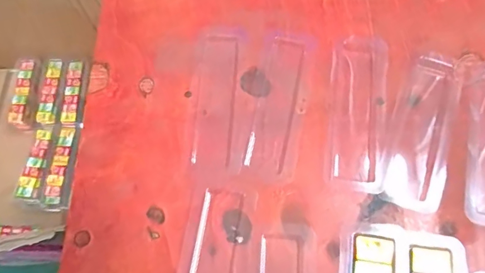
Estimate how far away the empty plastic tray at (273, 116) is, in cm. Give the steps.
Opposite edges: (281, 35), (260, 180)
Real size ≈ 12.3 cm
Size in the image = √((281 - 260)² + (180 - 35)²) = 147 px
Focal length ≈ 400 px
Depth = focal length · real size / size in the image = 400 · 12.3 / 147 = 33.5 cm
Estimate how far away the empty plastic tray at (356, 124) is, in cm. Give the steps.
Opposite edges: (359, 36), (354, 191)
Real size ≈ 12.8 cm
Size in the image = √((359 - 354)² + (191 - 36)²) = 155 px
Depth = focal length · real size / size in the image = 400 · 12.8 / 155 = 33.0 cm
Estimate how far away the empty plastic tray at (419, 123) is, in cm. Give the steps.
Opposite edges: (432, 52), (409, 210)
Real size ≈ 12.9 cm
Size in the image = √((432 - 409)² + (210 - 52)²) = 160 px
Depth = focal length · real size / size in the image = 400 · 12.9 / 160 = 32.2 cm
